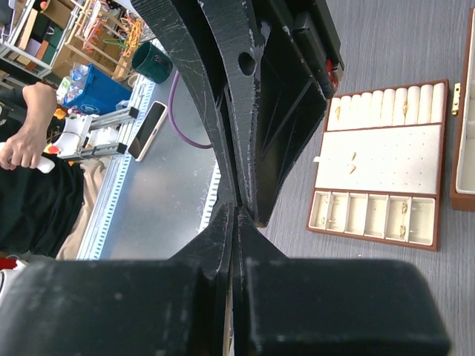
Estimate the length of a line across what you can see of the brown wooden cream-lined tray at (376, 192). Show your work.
True size ≈ 15.3 cm
Edge pixels: (317, 156), (441, 165)
Apparent size = √((441 - 317)² + (165 - 156)²) = 124 px
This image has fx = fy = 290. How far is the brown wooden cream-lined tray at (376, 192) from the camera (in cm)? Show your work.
Depth = focal length × true size / apparent size = 290 × 15.3 / 124 = 35.8 cm
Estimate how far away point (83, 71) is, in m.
2.40
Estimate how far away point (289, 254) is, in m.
0.44
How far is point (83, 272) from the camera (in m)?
0.03
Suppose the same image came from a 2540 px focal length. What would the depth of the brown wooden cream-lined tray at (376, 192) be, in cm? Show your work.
Depth = focal length × true size / apparent size = 2540 × 15.3 / 124 = 313.4 cm
